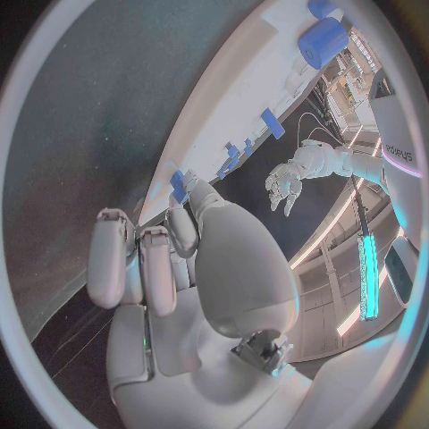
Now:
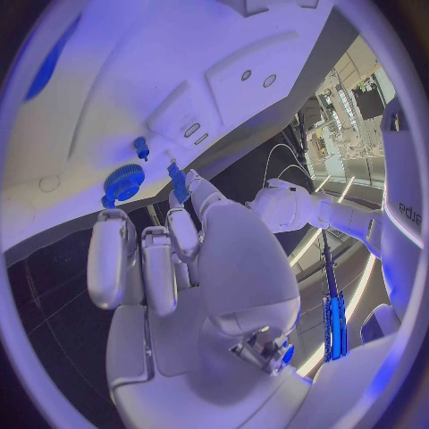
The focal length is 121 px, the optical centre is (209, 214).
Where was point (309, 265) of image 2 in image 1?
[351, 225]
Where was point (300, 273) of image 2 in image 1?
[342, 233]
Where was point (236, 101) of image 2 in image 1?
[280, 108]
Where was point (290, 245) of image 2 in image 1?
[328, 201]
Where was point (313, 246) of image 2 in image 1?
[353, 203]
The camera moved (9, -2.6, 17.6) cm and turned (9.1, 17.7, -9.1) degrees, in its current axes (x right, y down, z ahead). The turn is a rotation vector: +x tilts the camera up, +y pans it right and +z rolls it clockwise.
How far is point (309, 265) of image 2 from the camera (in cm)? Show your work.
In image 1: (351, 225)
Lens distortion: too large to triangulate
Estimated depth: about 250.9 cm
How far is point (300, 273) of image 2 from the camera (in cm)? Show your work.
In image 1: (342, 233)
Lens distortion: too large to triangulate
Estimated depth: about 267.9 cm
